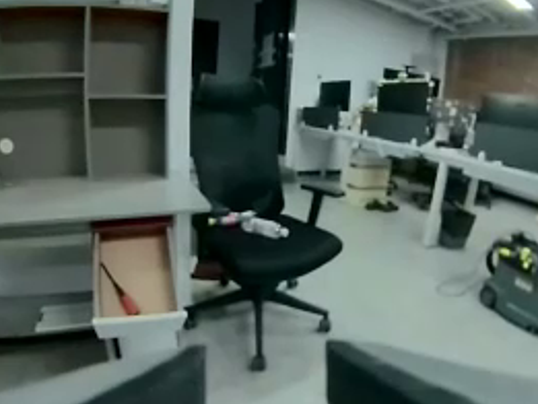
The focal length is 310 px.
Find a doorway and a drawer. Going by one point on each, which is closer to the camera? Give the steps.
Doorway: pixel (240, 13), depth ≈ 401.7 cm
Drawer: pixel (135, 254), depth ≈ 78.1 cm
Depths: 78.1 < 401.7
Answer: drawer
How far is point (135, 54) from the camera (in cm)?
98.3
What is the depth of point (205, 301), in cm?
135.5
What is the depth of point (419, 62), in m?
4.554
